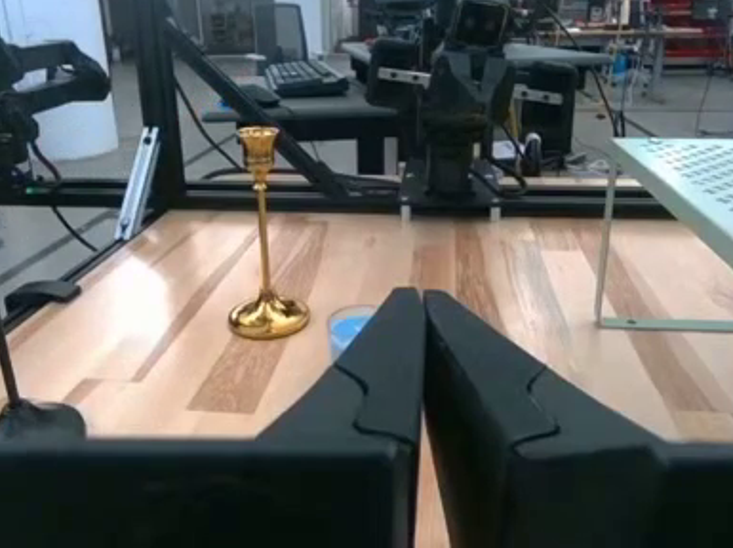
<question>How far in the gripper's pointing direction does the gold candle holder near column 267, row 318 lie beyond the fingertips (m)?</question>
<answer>0.336 m ahead.</answer>
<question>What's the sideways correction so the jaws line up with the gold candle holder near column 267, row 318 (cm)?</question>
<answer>Roughly 8.9 cm left.</answer>
